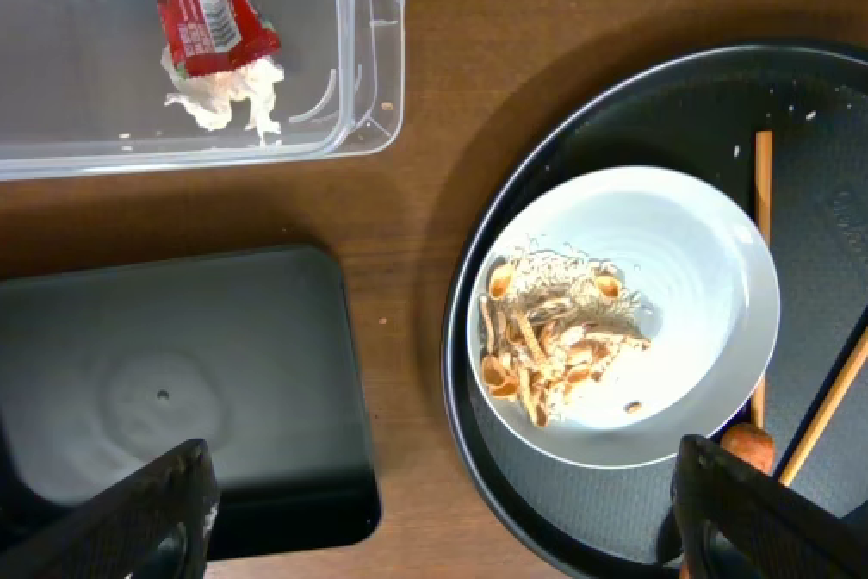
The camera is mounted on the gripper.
For alignment with the bowl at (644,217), would you move the gripper left or right?

right

Based on the hand-eye camera, up or down to aim at the red wrapper?

up

I need to center on the red wrapper. Shift left or right?

left

